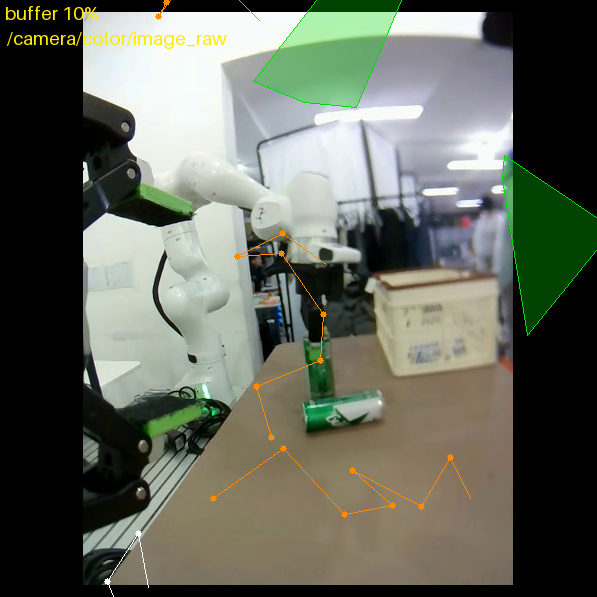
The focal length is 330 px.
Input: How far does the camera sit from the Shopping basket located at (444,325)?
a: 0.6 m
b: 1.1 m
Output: a
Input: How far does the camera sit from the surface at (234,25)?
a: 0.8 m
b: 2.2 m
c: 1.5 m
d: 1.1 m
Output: c
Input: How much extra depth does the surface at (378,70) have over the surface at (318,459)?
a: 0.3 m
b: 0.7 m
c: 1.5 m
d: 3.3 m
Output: c
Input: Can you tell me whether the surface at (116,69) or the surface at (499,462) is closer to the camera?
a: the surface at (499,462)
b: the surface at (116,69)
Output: a
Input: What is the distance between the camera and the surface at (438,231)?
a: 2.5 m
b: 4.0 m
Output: a
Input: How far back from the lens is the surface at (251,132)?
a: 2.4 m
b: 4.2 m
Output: a
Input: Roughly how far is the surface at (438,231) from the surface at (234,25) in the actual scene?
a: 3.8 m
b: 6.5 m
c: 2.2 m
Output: c
